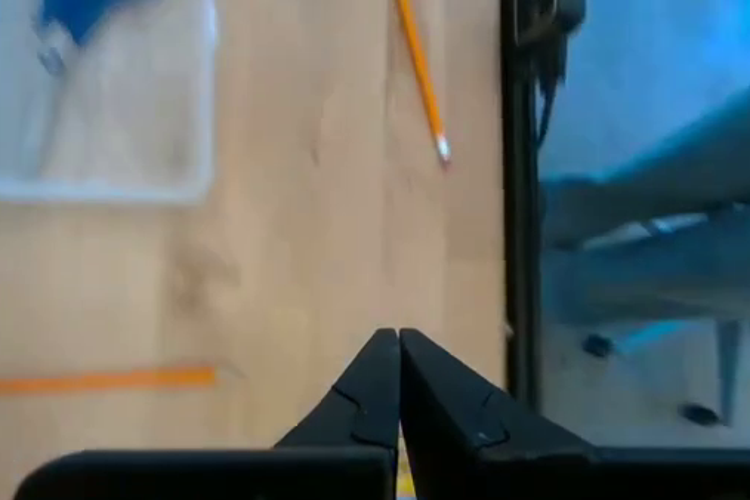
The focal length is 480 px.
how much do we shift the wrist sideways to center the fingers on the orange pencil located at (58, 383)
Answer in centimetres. Should be 17.7 centimeters to the left.
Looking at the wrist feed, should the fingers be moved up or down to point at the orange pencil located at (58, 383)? It has to go down to point at the orange pencil located at (58, 383).
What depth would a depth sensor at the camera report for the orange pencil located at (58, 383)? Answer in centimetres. Looks like 27.2 centimeters.
